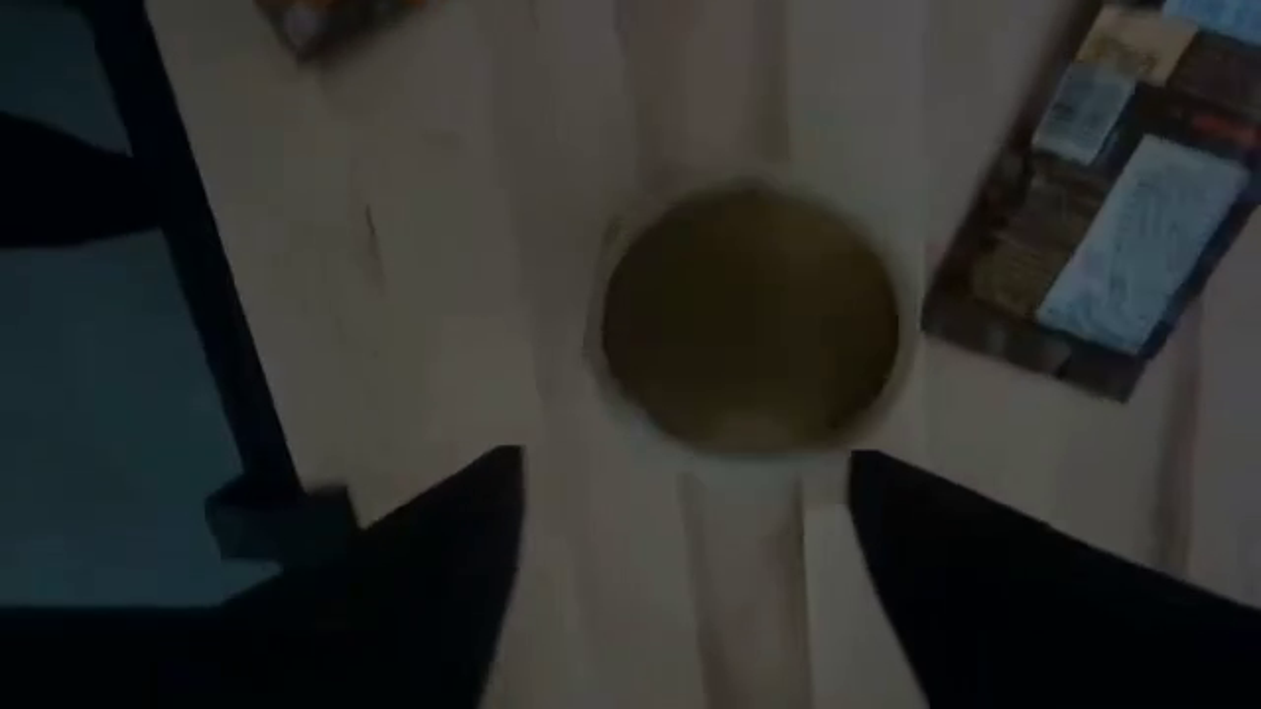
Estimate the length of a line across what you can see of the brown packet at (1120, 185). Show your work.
Physical span ≈ 7.8 cm
Endpoints: (1022, 120), (1222, 254)
Span in pixels = sqrt((1222 - 1022)^2 + (254 - 120)^2) = 241 px
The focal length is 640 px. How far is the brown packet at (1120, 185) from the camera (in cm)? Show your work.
Depth = focal length * physical span / span in pixels = 640 * 7.8 / 241 = 20.7 cm
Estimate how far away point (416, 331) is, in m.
0.229
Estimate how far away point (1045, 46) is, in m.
0.192
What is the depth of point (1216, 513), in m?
0.239
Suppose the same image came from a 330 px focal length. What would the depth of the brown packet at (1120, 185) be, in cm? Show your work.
Depth = focal length * physical span / span in pixels = 330 * 7.8 / 241 = 10.7 cm
